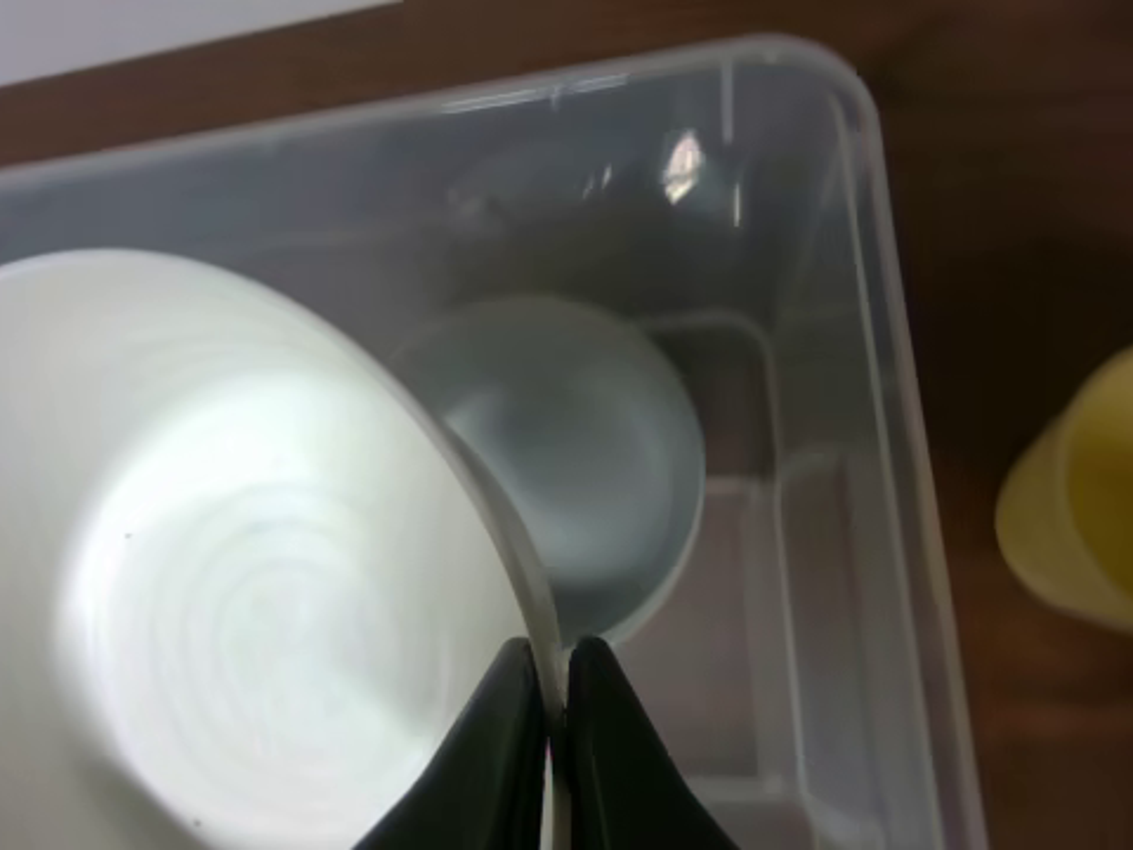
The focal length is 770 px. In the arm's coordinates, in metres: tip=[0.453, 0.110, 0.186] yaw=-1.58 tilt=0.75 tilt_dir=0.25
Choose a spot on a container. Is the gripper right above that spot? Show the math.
Container: pixel (652, 187)
Going straight down, the gripper lands at: (678, 671)
Gap right in the image: about 0.007 m (as if seen from straight overhead; perspective puts the point's pixel left of the landing spot)
Gap up in the image: about 0.134 m
Image right, in the arm's axes = (cos(yaw), sin(yaw)) = (cos(-1.58), sin(-1.58)) = (-0.009, -1.000)
Image up, in the arm's axes = (-sin(yaw), cos(yaw)) = (1.000, -0.009)
Move = gap right * image right + gap up * image up = 0.007 * (-0.009, -1.000) + 0.134 * (1.000, -0.009) = (0.134, -0.008) m
Target = tip + move = (0.453, 0.110) + (0.134, -0.008) = (0.587, 0.102) m
Length of the move = sqrt(0.134^2 + (-0.008)^2) = 0.134 m
Lined up (within 0.02 m)? 0.134 >= 0.02, so no
